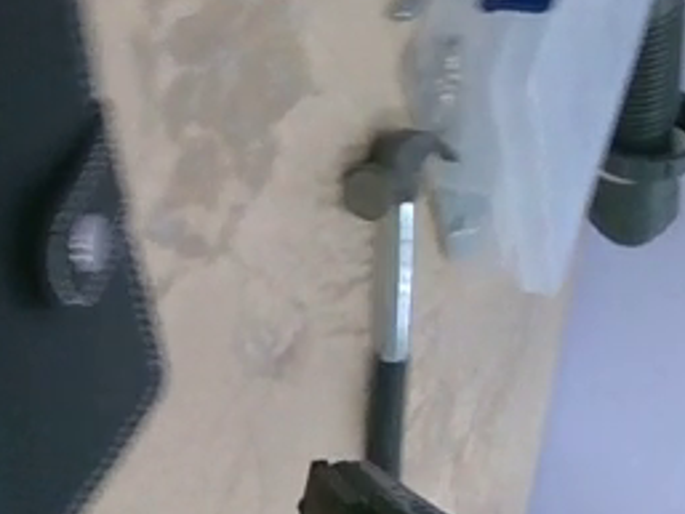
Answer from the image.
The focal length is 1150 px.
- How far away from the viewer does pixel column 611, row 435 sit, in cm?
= 82.5
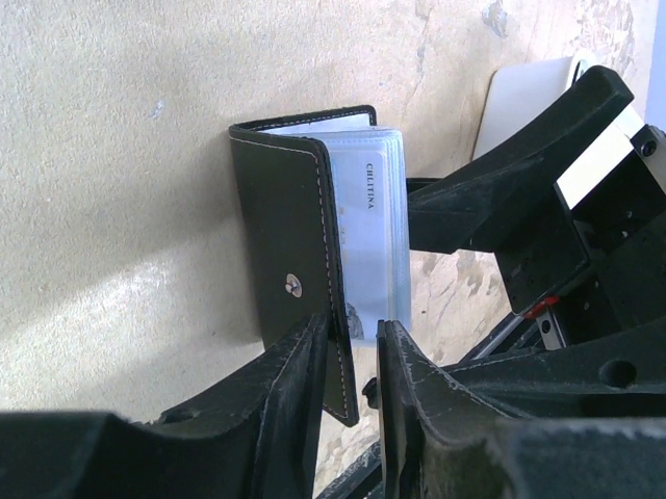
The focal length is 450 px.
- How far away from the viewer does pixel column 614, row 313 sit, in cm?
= 15.9
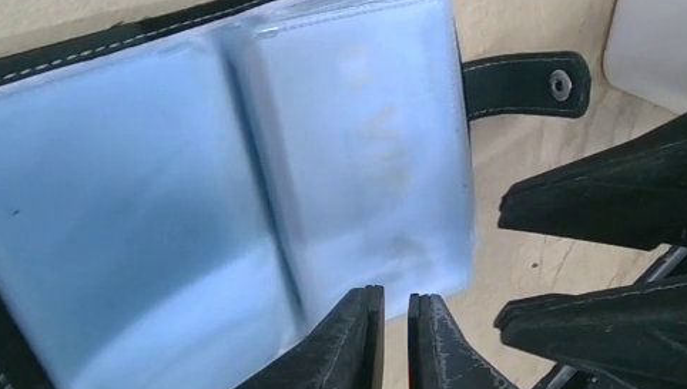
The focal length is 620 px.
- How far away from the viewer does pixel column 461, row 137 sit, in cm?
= 18.2
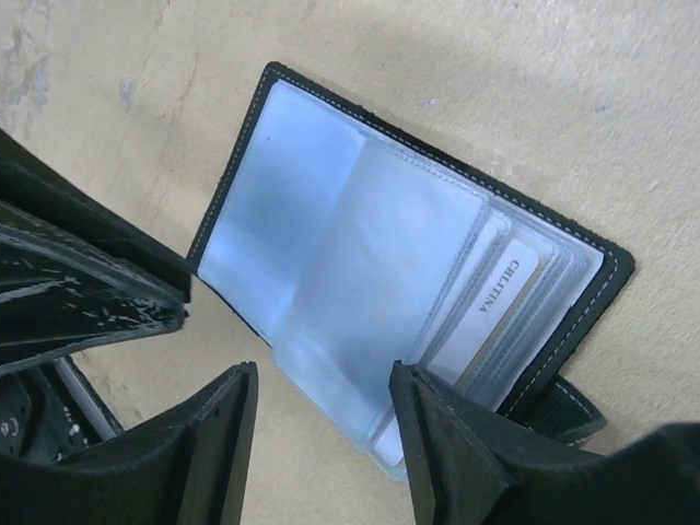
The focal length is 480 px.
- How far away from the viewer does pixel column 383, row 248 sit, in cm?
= 16.3
